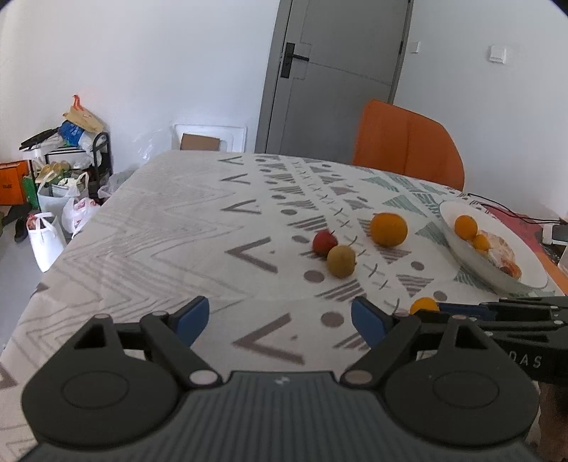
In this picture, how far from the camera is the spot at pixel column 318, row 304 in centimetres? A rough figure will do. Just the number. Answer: 20
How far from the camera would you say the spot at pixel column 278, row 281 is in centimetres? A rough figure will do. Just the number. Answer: 21
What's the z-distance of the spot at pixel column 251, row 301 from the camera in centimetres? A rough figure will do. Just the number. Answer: 19
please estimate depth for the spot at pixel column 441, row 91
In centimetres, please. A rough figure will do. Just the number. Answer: 109
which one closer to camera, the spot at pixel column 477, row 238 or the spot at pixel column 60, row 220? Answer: spot at pixel column 477, row 238
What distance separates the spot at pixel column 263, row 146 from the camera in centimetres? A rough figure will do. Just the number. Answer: 163
